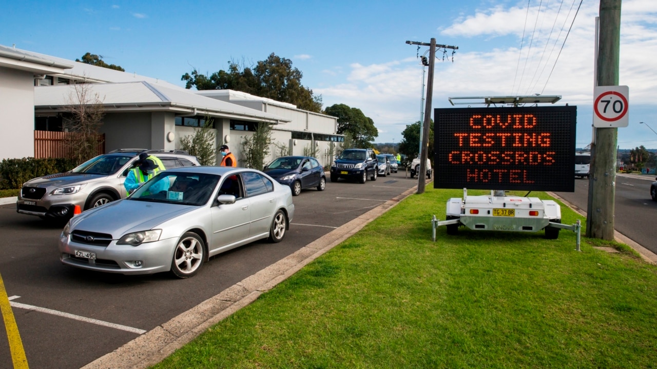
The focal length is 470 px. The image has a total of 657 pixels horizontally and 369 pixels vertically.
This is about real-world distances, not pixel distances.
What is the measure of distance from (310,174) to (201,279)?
41.6 feet

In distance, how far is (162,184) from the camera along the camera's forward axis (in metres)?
7.45

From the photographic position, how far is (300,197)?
690 inches

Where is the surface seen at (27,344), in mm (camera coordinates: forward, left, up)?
(4184, 2652, -1413)

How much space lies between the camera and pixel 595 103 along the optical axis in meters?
8.33

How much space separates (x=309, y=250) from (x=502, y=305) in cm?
394

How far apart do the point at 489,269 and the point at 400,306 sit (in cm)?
215

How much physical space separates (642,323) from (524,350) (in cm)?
158

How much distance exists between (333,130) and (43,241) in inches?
1490

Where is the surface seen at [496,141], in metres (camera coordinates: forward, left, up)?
(8.27, -2.92, 0.75)

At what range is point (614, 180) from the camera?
8.34m

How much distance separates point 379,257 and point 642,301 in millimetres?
3339

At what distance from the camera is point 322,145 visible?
40.8m

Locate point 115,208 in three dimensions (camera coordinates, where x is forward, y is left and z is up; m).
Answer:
(6.66, 2.98, -0.34)

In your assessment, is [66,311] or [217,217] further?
[217,217]

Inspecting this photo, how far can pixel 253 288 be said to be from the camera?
6.01 meters

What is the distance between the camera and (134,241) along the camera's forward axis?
5.84m

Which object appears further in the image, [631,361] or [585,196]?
[585,196]

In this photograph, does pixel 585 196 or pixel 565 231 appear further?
pixel 585 196

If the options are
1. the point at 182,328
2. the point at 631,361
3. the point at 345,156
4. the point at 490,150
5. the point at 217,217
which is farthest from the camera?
the point at 345,156

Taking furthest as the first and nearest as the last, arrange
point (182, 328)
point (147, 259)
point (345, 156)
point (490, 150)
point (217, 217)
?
point (345, 156)
point (490, 150)
point (217, 217)
point (147, 259)
point (182, 328)

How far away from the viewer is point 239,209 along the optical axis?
7.62 metres

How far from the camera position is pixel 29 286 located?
19.3 feet
